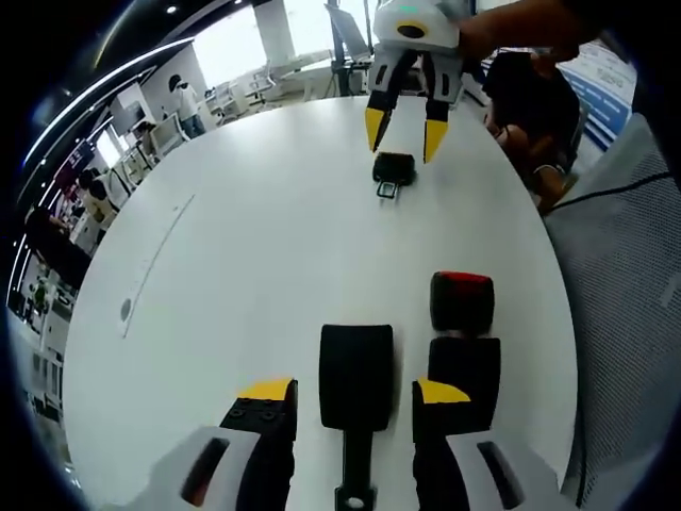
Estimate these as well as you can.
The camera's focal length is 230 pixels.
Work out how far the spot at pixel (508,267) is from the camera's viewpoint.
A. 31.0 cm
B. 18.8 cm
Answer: B. 18.8 cm
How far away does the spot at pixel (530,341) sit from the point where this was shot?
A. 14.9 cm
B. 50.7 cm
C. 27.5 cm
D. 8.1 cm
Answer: A. 14.9 cm
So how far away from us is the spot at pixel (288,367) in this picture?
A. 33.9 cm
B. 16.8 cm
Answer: B. 16.8 cm
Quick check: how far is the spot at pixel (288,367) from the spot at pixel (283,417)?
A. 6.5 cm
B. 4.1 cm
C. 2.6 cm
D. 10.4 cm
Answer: D. 10.4 cm
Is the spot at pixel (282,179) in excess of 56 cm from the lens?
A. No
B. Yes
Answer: A. No
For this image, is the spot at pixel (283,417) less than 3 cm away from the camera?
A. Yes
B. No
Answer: B. No
